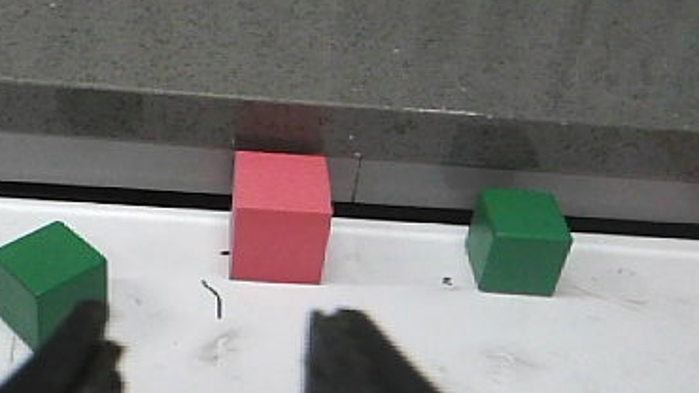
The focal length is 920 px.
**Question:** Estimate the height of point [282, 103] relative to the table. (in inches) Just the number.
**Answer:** 3.6

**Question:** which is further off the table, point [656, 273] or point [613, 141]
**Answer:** point [613, 141]

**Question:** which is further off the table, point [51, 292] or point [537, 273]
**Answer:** point [51, 292]

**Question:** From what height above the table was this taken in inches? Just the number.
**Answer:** 15.9

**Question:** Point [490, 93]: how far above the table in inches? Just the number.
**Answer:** 3.7

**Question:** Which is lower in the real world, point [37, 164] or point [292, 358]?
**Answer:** point [292, 358]

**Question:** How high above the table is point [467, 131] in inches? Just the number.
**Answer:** 3.2

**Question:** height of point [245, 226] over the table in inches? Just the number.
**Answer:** 1.8

